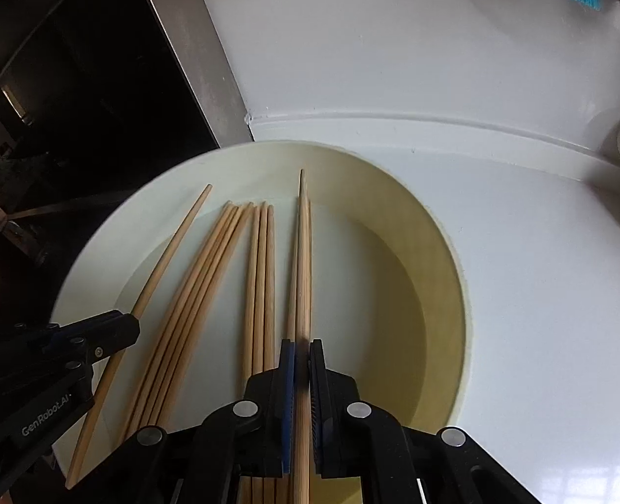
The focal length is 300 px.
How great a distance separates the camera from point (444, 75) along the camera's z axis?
9.69 inches

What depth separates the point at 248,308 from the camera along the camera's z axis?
204 millimetres

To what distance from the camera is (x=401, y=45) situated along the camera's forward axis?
0.233 meters

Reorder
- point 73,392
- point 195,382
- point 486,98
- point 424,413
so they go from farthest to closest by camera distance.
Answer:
1. point 486,98
2. point 195,382
3. point 424,413
4. point 73,392

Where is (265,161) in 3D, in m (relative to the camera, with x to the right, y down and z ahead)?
(-0.036, -0.075, 0.239)

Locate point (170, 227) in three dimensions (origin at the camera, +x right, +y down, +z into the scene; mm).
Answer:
(-132, -26, 266)

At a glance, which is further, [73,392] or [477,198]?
[477,198]

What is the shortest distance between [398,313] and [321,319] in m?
0.051

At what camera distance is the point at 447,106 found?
0.898ft

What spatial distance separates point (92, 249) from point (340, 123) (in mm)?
281

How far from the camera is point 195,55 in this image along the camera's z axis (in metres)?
0.229

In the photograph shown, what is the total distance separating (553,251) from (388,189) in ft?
0.597

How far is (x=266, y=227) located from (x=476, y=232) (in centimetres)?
18.3

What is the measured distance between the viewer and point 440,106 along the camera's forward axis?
0.276 m

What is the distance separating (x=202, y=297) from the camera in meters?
0.217

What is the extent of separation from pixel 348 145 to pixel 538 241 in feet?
0.753

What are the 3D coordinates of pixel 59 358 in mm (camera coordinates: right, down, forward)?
(-115, 46, 98)

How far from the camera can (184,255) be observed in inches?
9.87

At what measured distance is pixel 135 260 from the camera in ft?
0.824

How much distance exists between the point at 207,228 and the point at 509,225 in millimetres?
280

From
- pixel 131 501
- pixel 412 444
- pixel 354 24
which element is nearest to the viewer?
pixel 131 501

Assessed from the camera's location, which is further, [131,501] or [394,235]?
[394,235]

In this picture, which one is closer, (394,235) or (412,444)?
(412,444)
